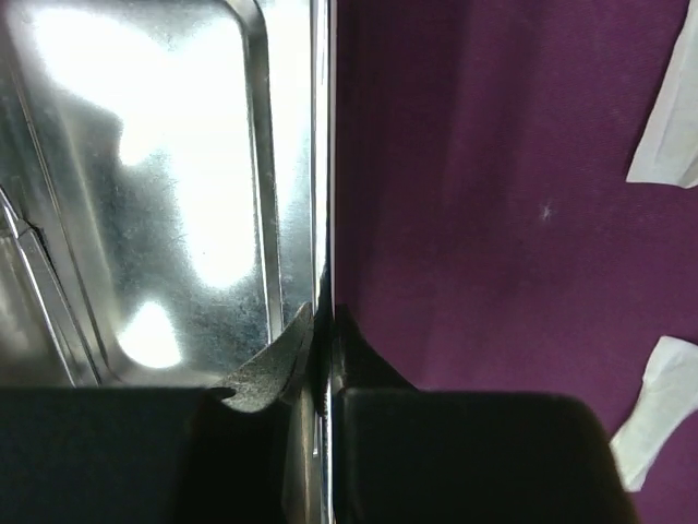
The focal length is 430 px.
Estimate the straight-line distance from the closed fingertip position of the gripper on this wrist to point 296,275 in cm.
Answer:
2.5

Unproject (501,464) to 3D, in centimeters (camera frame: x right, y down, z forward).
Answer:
(1.1, 1.4, 3.0)

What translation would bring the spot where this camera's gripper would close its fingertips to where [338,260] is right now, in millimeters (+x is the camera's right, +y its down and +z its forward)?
(4, -19, 18)

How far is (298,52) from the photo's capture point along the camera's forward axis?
0.415ft

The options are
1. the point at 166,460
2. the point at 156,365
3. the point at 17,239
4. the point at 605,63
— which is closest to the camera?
the point at 166,460

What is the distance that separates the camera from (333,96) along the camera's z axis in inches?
5.24

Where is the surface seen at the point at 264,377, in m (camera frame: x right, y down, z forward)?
(-0.016, 0.023, 0.084)

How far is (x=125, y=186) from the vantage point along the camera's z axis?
161 millimetres

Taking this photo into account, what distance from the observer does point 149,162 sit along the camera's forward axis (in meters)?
0.15

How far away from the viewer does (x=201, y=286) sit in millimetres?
178

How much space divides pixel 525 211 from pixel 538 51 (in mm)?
46

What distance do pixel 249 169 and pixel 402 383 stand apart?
0.10 metres

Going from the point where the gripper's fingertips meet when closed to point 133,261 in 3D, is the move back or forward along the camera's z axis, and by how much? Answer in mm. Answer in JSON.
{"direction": "forward", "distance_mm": 30}

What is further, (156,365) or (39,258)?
(156,365)

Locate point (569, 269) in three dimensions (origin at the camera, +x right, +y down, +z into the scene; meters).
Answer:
(0.074, 0.003, 0.140)

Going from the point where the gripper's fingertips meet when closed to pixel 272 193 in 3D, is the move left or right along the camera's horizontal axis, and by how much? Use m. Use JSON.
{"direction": "left", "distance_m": 0.020}

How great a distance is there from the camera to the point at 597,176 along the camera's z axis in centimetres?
12.4

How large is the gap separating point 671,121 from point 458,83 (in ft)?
0.18

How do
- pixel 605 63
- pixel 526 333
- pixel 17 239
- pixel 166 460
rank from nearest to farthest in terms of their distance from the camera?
pixel 166 460 < pixel 605 63 < pixel 526 333 < pixel 17 239

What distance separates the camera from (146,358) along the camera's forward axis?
0.21 metres

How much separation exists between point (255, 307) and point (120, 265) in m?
0.06

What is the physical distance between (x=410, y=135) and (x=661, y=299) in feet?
0.32

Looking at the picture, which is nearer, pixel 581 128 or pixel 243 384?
pixel 243 384

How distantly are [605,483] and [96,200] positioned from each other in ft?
0.60

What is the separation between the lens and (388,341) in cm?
17.9

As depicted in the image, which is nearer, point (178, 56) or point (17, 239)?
point (178, 56)

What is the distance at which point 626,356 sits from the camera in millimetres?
148
